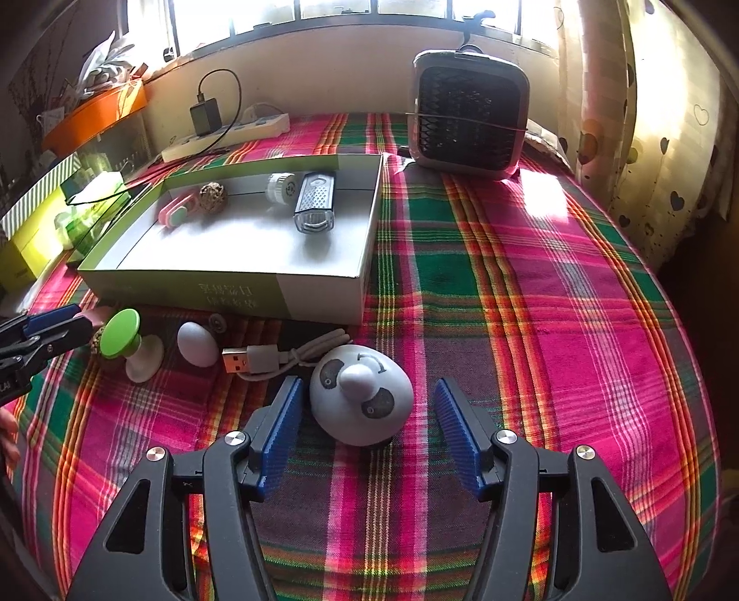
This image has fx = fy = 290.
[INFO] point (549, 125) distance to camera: 15.8 inches
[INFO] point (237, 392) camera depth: 4.9 inches
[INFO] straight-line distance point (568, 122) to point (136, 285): 23.1 inches
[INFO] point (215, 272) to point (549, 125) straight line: 25.2 inches
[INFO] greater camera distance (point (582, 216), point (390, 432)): point (582, 216)
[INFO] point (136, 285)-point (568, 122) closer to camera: point (136, 285)
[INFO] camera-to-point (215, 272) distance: 4.8 inches
